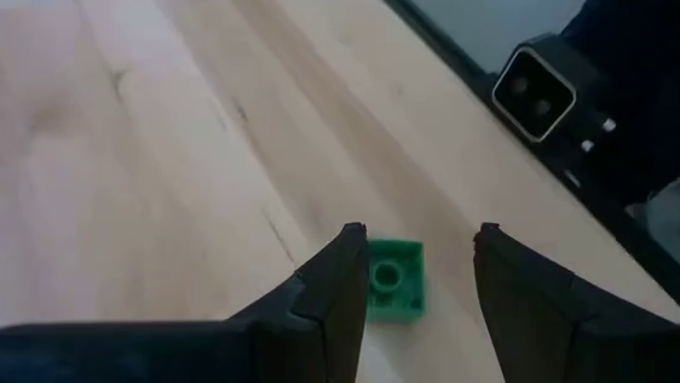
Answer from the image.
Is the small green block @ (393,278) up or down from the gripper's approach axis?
down
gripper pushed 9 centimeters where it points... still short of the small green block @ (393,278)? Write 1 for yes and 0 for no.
0
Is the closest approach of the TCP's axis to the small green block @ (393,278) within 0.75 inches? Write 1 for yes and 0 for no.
0
